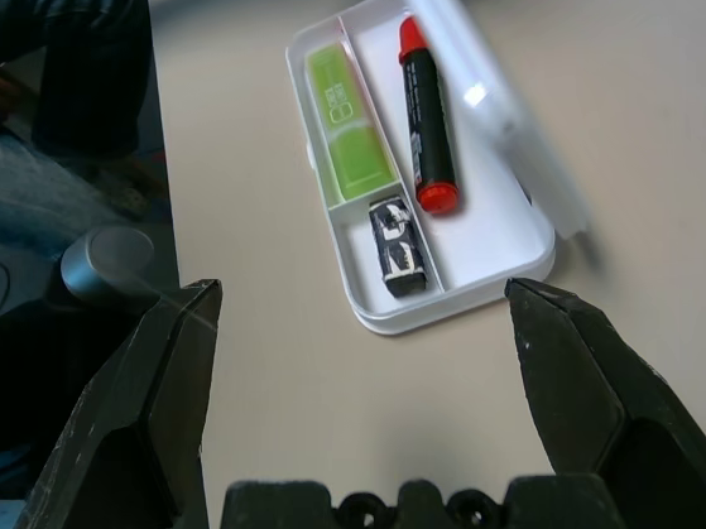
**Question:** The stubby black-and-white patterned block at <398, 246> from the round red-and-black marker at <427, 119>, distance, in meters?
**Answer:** 0.07 m

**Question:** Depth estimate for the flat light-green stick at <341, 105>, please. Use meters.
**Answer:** 0.27 m

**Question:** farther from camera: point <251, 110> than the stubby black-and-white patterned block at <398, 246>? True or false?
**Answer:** True

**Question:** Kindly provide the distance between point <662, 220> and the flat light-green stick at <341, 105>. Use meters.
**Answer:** 0.16 m

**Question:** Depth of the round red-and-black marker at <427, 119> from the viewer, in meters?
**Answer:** 0.24 m

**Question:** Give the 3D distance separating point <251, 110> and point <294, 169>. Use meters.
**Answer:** 0.06 m

